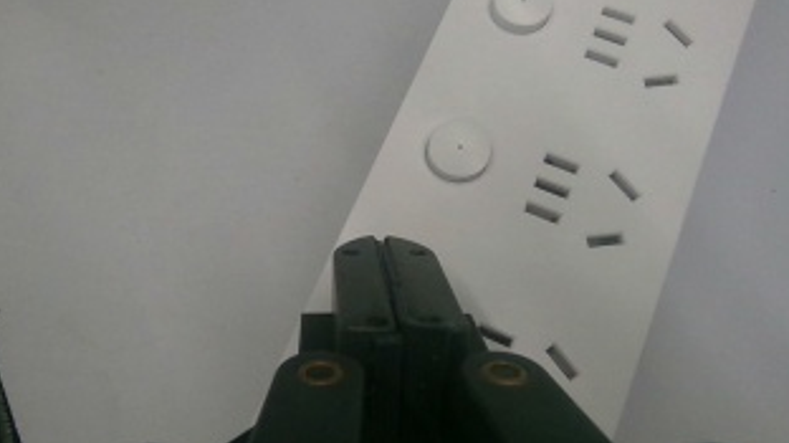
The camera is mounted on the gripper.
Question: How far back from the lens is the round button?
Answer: 126 millimetres

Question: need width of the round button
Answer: 15 millimetres

